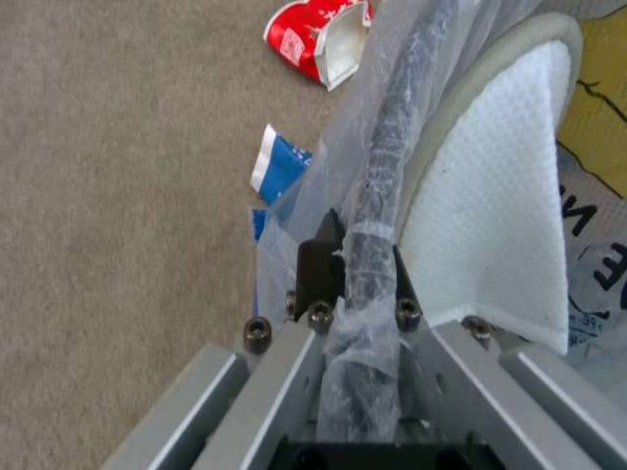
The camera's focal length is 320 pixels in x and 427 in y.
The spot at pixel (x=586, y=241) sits 19.5 cm from the camera.
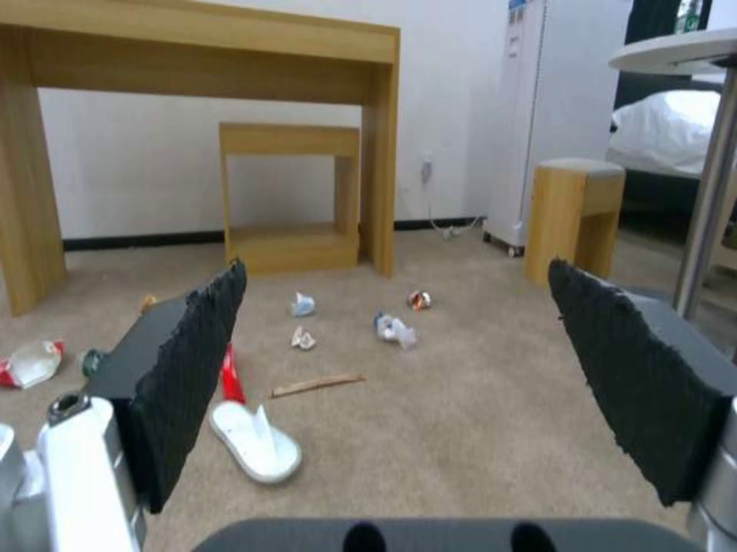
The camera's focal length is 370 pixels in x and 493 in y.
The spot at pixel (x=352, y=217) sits 168.9 cm from the camera.
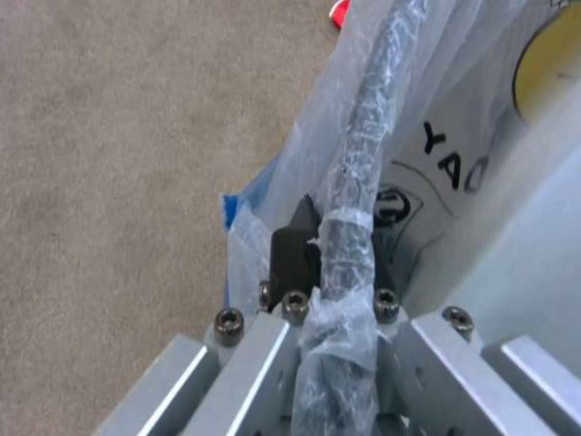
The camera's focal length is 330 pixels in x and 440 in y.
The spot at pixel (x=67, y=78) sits 49.3 cm from the camera.
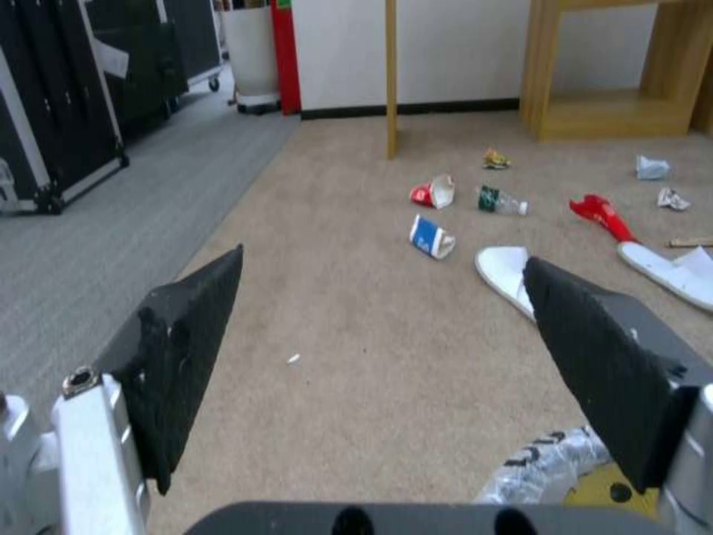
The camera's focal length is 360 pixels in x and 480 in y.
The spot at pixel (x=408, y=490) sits 52.9 cm from the camera.
